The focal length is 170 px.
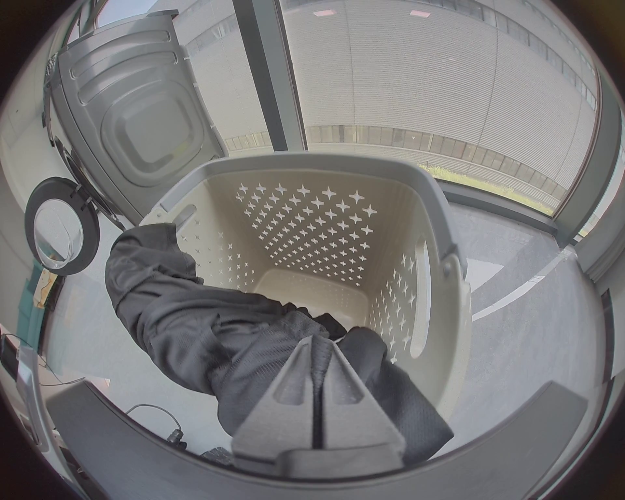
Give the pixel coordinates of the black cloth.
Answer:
(196, 319)

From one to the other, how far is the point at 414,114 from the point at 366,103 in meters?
0.179

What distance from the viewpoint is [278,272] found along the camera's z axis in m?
0.514

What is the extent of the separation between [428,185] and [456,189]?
724 millimetres

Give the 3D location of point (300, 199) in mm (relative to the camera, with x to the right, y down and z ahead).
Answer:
(-23, -84, 276)

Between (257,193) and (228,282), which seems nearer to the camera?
(257,193)

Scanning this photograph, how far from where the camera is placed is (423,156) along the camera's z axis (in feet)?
1.852

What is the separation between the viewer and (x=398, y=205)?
16.4 centimetres

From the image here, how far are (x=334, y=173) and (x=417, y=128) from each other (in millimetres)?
569

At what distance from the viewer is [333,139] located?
2.097 ft

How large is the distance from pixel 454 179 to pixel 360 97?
518 mm

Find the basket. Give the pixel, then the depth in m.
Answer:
(305,163), 0.218 m

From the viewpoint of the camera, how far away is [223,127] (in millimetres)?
689

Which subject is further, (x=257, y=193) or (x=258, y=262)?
(x=258, y=262)

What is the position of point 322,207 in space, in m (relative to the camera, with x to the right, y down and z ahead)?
(0.013, -0.069, 0.270)

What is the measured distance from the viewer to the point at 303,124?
2.034 ft

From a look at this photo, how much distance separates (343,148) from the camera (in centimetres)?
66.6

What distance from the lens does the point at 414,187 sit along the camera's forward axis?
0.162 meters
